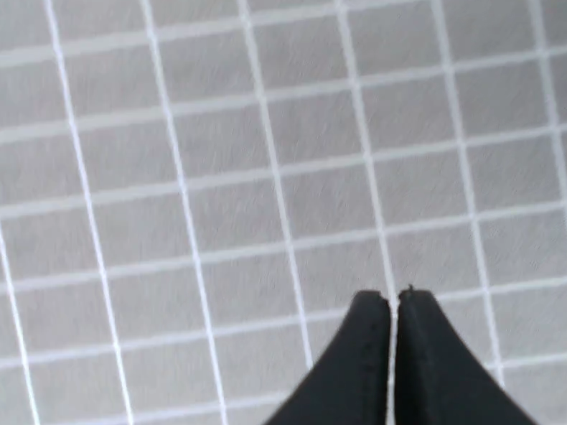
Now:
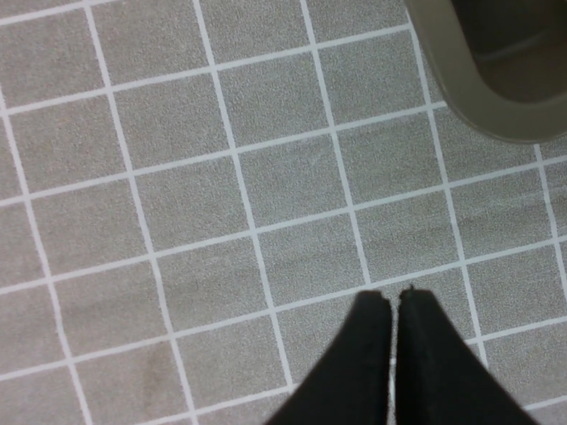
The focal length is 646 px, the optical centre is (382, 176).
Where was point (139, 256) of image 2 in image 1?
out of view
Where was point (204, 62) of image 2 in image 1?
hidden
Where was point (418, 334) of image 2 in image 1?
on the gripper
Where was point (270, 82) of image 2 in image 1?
hidden
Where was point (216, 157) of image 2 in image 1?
hidden
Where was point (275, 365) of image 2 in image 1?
out of view
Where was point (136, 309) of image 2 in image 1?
out of view
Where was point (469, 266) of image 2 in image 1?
out of view
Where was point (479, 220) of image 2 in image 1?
out of view
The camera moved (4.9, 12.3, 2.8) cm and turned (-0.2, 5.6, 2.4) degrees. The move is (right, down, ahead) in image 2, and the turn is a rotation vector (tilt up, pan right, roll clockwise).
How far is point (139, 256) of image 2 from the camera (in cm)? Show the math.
In image 1: out of view, so can't triangulate
Depth by eye ≈ 29.9 cm
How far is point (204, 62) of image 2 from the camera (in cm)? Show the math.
In image 1: hidden, so can't triangulate
Depth by eye ≈ 29.7 cm
